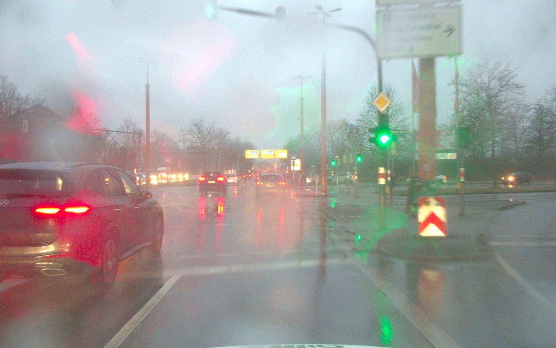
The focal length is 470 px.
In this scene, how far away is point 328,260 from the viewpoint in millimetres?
8446

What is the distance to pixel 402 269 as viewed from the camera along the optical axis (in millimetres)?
9384

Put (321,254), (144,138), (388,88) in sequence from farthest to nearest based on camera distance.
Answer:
(144,138), (388,88), (321,254)

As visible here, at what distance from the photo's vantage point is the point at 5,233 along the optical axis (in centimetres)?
414

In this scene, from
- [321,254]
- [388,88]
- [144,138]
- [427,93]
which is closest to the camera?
[321,254]

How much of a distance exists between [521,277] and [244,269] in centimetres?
528

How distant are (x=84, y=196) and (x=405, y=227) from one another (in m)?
6.31

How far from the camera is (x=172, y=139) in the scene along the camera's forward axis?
45.1 m

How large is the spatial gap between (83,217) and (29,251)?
59 centimetres

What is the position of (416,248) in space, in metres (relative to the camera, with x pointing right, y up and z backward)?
(2.68, -1.49, -9.39)

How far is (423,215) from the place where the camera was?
30.9ft

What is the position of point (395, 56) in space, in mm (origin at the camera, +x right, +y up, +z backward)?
(2690, 2603, -11145)

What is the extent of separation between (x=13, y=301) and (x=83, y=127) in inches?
1760

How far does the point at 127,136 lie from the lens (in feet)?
144

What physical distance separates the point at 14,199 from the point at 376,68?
33.5 feet

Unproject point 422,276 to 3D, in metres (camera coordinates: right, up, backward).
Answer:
(2.80, -2.00, -9.34)

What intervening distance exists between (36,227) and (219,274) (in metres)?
3.13

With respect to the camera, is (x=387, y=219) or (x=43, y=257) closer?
(x=43, y=257)

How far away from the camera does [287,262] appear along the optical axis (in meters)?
8.07

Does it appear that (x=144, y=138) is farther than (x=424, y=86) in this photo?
Yes

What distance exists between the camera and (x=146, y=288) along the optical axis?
6.11 meters

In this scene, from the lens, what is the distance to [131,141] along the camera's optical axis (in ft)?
144

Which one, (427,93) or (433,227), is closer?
(433,227)
